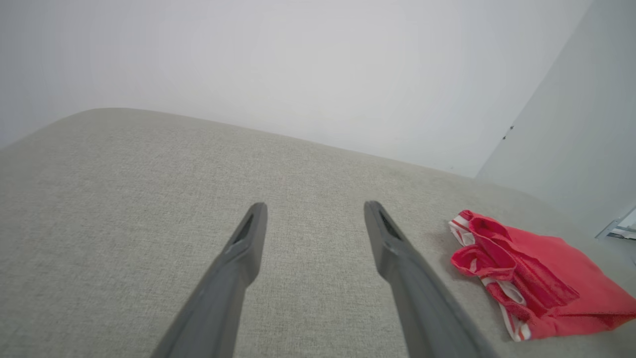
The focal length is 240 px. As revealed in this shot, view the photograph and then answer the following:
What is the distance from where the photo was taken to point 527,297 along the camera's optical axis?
0.22 meters

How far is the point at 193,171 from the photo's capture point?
0.31 metres

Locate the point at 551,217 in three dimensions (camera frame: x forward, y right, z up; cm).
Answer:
(49.5, 49.8, -9.9)

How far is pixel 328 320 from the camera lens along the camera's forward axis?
199mm

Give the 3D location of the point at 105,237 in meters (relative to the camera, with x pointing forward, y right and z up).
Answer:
(0.207, -0.185, -0.058)

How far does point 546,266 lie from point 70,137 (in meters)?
0.59

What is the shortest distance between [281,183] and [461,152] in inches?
26.32

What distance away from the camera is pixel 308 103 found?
2.062 ft

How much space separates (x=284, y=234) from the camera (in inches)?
10.09

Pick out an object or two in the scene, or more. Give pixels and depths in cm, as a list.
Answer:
- garment (536,278): 22.3 cm

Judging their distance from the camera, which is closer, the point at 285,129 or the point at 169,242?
the point at 169,242

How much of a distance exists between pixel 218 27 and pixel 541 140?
0.92m

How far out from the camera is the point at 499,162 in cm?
81.6

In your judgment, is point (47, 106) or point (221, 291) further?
point (47, 106)

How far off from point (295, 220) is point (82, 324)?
18.8 centimetres

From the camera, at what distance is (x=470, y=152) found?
766mm

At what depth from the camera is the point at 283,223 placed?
0.27 meters

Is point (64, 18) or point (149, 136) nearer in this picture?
point (149, 136)
